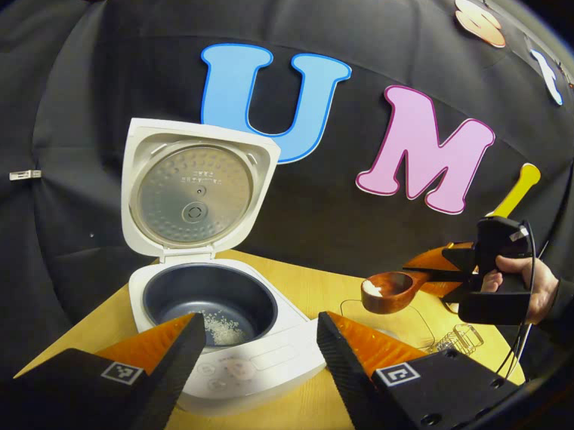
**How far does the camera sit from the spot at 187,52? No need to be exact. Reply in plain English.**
The image puts the spot at 187,52 at a depth of 0.41 m.

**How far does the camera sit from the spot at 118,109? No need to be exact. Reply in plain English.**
The image puts the spot at 118,109 at a depth of 0.48 m.

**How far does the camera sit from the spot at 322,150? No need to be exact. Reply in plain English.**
The image puts the spot at 322,150 at a depth of 0.54 m.

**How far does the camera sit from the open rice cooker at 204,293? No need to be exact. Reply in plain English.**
The image puts the open rice cooker at 204,293 at a depth of 0.42 m.

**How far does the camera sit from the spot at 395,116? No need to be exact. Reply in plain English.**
The image puts the spot at 395,116 at a depth of 0.48 m.

